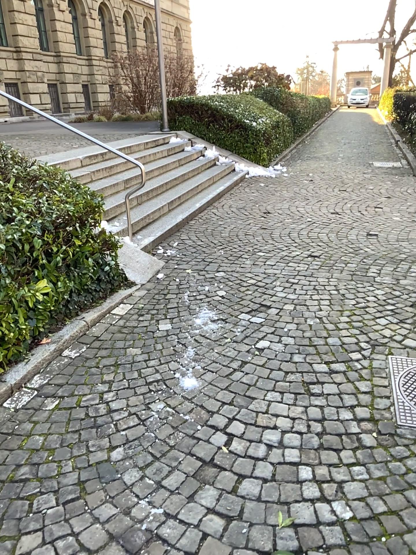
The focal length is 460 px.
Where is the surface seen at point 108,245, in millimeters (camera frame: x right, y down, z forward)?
(-876, -234, 4066)

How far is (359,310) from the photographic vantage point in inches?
143

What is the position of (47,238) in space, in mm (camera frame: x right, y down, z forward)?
(-1181, -244, 3398)

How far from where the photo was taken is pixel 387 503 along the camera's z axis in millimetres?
1913

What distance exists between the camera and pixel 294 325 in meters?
3.44

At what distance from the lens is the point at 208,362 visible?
9.84 feet

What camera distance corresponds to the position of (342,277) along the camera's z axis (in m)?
4.28

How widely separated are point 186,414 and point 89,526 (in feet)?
2.57

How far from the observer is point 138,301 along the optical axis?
13.0ft

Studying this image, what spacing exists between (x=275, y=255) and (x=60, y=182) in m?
2.29

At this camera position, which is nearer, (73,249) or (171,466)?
(171,466)

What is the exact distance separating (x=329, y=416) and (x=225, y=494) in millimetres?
758

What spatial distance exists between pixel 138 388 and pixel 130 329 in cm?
78

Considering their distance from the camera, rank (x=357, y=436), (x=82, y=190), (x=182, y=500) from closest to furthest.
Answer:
(x=182, y=500), (x=357, y=436), (x=82, y=190)

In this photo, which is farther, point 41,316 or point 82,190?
point 82,190

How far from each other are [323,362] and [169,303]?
1.48 m

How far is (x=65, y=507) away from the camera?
6.41ft

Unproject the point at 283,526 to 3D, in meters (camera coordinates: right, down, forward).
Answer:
(0.31, 1.02, 1.83)

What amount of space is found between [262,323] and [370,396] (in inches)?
42.6

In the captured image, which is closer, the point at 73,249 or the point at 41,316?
the point at 41,316

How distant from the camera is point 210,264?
477 cm

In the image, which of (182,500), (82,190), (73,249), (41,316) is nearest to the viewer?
(182,500)

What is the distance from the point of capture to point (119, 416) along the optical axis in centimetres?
252
